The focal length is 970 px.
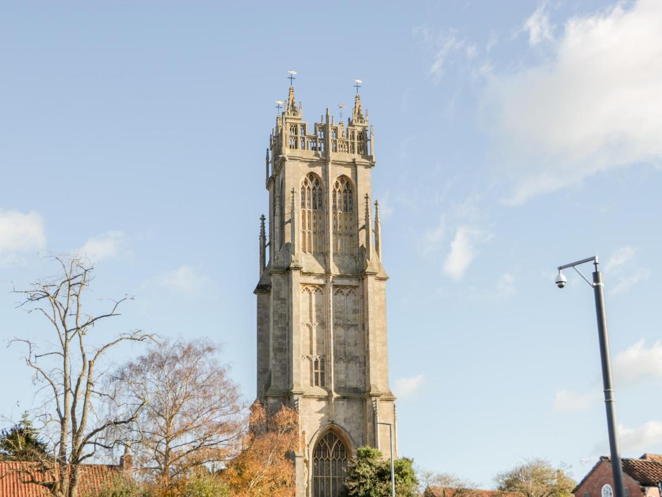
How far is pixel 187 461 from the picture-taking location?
154ft

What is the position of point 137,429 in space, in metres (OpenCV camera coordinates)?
(-9.04, 8.46, 45.12)

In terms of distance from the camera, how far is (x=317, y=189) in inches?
2712

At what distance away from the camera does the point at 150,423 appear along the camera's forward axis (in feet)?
155

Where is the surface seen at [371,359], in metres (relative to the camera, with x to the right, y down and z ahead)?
(2.73, 7.38, 64.50)

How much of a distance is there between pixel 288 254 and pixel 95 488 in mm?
25885

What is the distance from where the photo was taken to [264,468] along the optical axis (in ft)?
175

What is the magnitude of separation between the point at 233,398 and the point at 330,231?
1976 cm

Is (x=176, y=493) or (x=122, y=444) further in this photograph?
(x=176, y=493)

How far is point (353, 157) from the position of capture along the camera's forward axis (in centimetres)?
6988

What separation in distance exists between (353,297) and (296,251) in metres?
5.08

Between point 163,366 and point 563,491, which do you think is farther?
point 563,491

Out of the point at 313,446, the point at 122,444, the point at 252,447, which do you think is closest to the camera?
the point at 122,444

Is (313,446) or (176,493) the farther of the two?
(313,446)

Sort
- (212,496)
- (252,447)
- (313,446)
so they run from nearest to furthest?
1. (212,496)
2. (252,447)
3. (313,446)

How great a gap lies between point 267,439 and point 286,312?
11.9 meters

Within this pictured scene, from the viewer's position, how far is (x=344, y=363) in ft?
213

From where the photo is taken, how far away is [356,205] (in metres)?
68.6

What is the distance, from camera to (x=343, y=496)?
58562 millimetres

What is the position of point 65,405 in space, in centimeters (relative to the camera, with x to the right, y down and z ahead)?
(-769, 454, 2805)

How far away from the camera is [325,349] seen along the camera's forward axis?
213 feet

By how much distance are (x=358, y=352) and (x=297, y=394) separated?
562cm

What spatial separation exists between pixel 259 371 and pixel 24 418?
31576 mm
